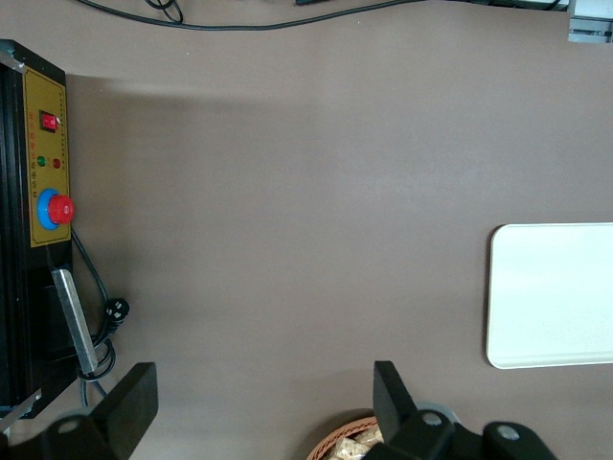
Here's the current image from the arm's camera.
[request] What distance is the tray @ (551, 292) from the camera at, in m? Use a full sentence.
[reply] Looking through the camera, the tray @ (551, 292) is about 0.656 metres away.
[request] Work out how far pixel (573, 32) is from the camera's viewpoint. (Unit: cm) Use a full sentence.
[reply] From the lens, pixel (573, 32) is about 61.6 centimetres away.
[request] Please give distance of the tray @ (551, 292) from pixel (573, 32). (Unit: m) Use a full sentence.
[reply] The 3D distance between the tray @ (551, 292) and pixel (573, 32) comes to 0.442 metres.
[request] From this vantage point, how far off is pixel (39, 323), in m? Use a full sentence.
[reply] From the lens, pixel (39, 323) is about 0.466 metres away.
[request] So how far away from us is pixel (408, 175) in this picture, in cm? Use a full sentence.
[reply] The camera sees pixel (408, 175) at a depth of 60.7 centimetres.
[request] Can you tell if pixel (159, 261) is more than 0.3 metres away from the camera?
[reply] yes
